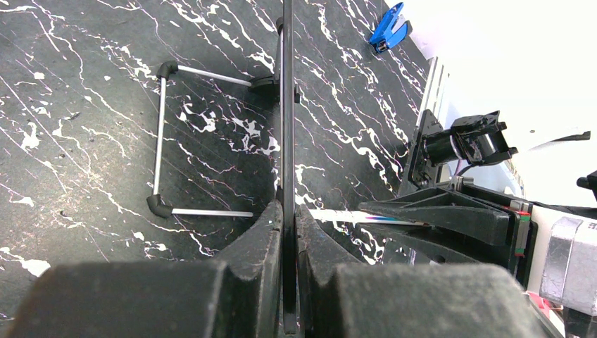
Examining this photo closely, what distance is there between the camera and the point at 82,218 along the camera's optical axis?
0.788 ft

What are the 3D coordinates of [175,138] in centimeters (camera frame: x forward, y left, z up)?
(30.1, 11.6, 3.4)

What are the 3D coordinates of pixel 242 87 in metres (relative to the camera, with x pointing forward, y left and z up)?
(0.367, 0.061, 0.102)

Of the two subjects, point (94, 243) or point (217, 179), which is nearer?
point (94, 243)

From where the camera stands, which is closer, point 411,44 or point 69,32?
point 69,32

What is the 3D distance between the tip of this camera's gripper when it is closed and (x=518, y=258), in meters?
0.17

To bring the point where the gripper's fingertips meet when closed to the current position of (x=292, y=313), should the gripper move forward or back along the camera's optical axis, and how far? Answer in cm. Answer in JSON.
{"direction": "back", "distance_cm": 3.9}

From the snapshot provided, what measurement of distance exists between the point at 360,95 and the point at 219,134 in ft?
0.93

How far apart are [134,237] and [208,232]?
6.6 cm

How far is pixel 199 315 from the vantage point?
0.097 ft

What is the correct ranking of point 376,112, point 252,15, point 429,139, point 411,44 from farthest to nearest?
point 411,44, point 429,139, point 376,112, point 252,15

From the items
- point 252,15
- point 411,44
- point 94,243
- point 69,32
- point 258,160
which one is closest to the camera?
point 94,243

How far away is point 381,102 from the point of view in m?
0.56

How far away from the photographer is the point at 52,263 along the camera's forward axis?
22.3cm

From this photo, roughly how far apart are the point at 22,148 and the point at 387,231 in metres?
0.30

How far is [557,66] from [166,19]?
2.604 feet

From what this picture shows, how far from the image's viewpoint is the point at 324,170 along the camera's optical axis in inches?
16.62

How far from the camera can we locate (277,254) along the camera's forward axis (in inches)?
3.59

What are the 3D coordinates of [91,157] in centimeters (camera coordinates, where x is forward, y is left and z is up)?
(25.3, 16.9, 1.2)

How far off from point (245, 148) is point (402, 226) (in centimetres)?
18.7

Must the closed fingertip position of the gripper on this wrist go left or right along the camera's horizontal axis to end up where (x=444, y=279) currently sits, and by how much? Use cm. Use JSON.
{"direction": "right", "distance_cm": 1.8}

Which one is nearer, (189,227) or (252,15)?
(189,227)

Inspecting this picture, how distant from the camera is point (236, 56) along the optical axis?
0.37 meters

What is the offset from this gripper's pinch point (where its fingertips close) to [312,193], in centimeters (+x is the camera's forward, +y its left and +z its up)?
(25.1, -2.8, -1.0)

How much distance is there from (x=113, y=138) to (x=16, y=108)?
6.8 centimetres

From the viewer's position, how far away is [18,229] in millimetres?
216

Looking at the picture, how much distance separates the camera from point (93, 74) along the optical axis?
0.880ft
